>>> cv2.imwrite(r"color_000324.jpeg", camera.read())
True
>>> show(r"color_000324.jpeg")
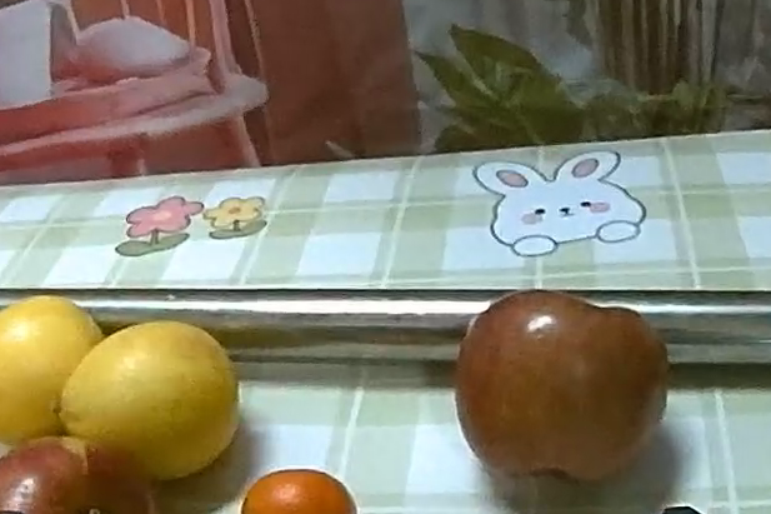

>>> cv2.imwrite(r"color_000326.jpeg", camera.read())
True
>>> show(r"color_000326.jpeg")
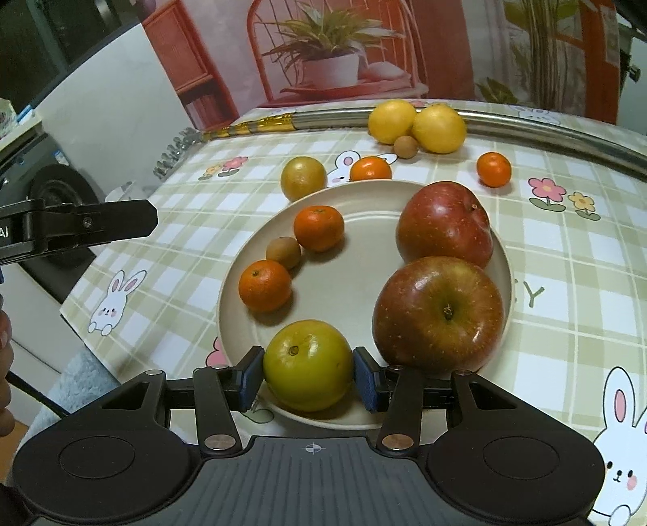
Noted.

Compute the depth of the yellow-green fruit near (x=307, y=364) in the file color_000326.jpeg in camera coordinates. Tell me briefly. Looks like 4.9 in.
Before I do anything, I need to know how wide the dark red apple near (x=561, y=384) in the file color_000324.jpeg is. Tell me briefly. Close to 2.5 in.
